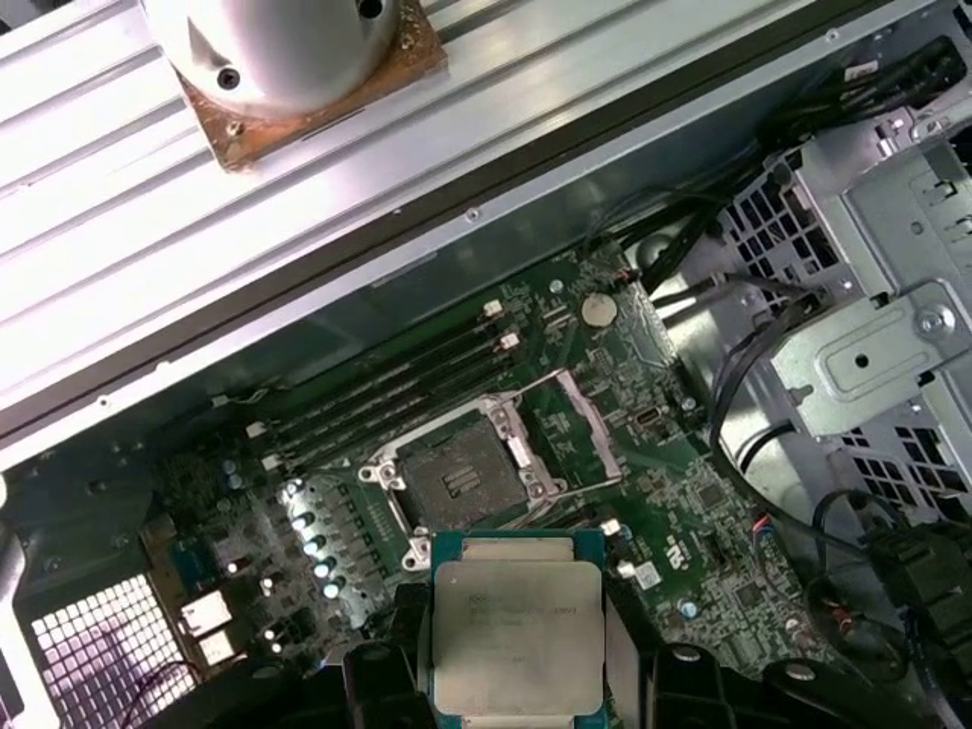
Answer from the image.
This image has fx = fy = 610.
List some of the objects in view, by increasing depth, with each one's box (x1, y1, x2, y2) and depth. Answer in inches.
- black cable: [904, 611, 967, 729]; 10.2 in
- black cable: [811, 489, 908, 571]; 12.8 in
- black cable: [802, 562, 908, 683]; 12.9 in
- green motherboard: [163, 249, 828, 676]; 13.6 in
- black cable: [740, 421, 796, 474]; 13.6 in
- black cable: [652, 272, 808, 308]; 14.3 in

